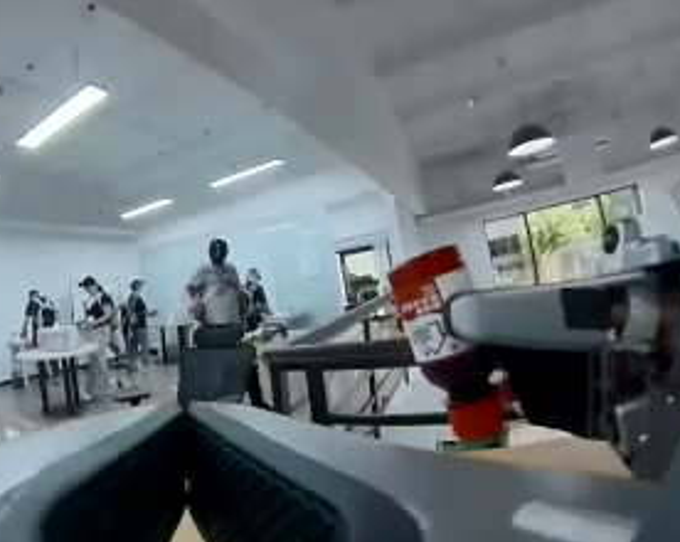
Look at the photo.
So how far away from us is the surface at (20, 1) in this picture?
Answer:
Roughly 1.70 metres.
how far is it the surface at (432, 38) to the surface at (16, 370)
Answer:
Roughly 8.02 metres.
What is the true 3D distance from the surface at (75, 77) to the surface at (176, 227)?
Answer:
Roughly 3.29 metres.
